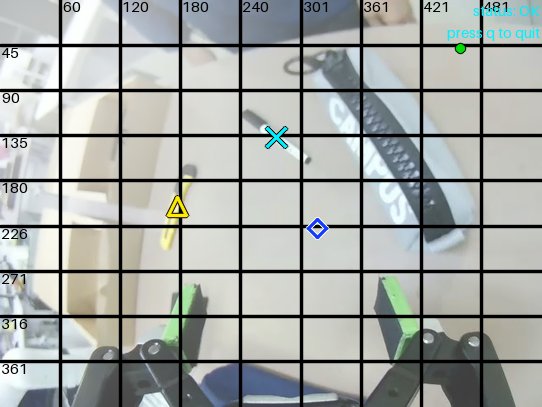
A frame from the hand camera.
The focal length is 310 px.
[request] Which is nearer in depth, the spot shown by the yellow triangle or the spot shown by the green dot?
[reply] The spot shown by the green dot
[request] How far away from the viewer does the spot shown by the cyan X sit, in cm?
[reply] 39.6 cm
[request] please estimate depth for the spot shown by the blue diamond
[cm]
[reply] 35.2 cm
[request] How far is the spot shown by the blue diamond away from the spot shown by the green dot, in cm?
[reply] 27.5 cm
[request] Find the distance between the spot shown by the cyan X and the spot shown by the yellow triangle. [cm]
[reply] 20.6 cm
